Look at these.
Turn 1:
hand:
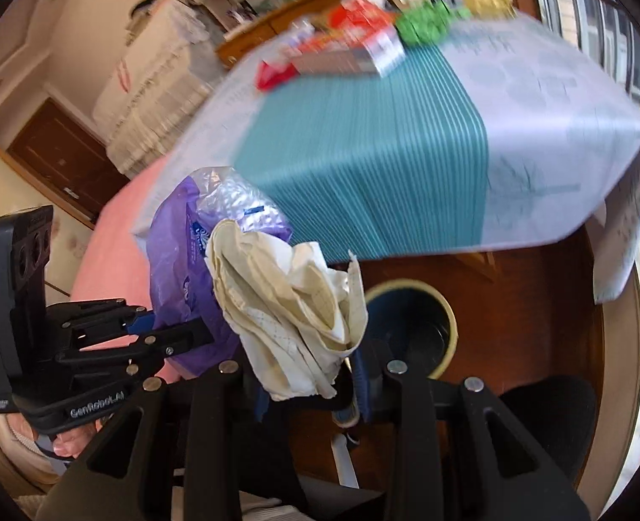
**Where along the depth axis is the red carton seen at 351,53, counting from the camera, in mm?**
I'd say 185 millimetres.

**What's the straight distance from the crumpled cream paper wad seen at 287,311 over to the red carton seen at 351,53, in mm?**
I'd say 237 millimetres.

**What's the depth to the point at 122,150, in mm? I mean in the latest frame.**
1689 millimetres.

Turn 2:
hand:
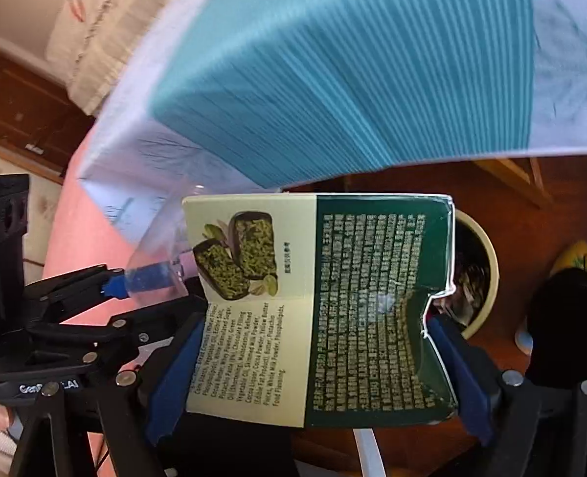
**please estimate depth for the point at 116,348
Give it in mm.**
Roughly 109 millimetres.

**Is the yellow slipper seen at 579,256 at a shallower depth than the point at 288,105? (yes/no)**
No

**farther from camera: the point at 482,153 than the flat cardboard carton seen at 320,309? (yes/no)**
Yes

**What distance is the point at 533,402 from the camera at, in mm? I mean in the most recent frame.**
It's roughly 48 millimetres from the lens.

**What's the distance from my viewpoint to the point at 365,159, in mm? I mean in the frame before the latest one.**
Roughly 163 millimetres from the viewpoint.

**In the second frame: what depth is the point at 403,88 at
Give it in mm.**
The point at 403,88 sits about 124 millimetres away.

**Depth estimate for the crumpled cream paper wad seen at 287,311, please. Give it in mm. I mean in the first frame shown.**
I'd say 75 millimetres.

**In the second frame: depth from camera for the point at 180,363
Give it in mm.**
Roughly 79 millimetres.

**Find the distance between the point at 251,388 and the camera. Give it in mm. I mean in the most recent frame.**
About 86 millimetres from the camera.

